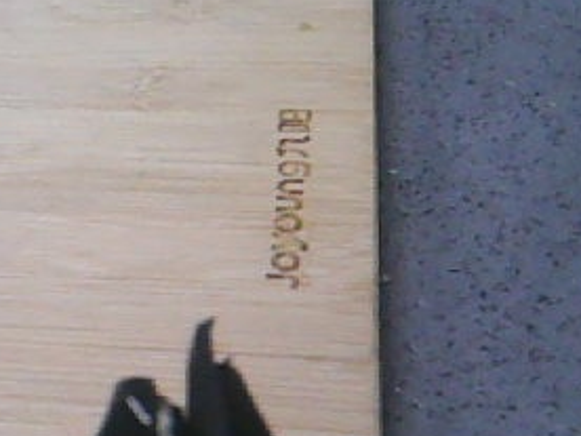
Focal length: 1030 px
| Euclidean distance the point at (390, 302) to the point at (388, 373) (millimeters) | 23 |
| the point at (457, 156) distance to camera (millimeters) | 328 |
| measured depth of the point at (388, 373) (millimeters) | 272 |
| closest between the point at (45, 57) and the point at (390, 302) | point at (390, 302) |
| estimated depth of the point at (264, 190) (millimeters) | 294 |
| the point at (249, 175) distance to camera (millimeters) | 298 |
